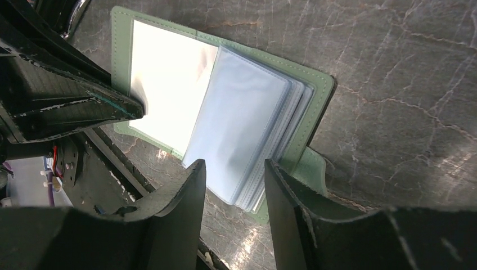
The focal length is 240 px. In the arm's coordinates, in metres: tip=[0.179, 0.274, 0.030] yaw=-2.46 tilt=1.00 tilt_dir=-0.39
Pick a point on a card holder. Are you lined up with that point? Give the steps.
Card holder: at (247, 90)
Spot straight below the gripper: (246, 161)
Error right in the image: about 0.004 m
Error up in the image: about 0.046 m
Image right, in the arm's axes = (cos(yaw), sin(yaw)) = (cos(-2.46), sin(-2.46)) = (-0.777, -0.630)
Image up, in the arm's axes = (-sin(yaw), cos(yaw)) = (0.630, -0.777)
Move = error right * image right + error up * image up = 0.004 * (-0.777, -0.630) + 0.046 * (0.630, -0.777) = (0.026, -0.038) m
New position = tip + move = (0.179, 0.274) + (0.026, -0.038) = (0.205, 0.236) m
Length of the move = sqrt(0.026^2 + (-0.038)^2) = 0.046 m
Lined up (within 0.02 m)? 0.046 >= 0.02, so no
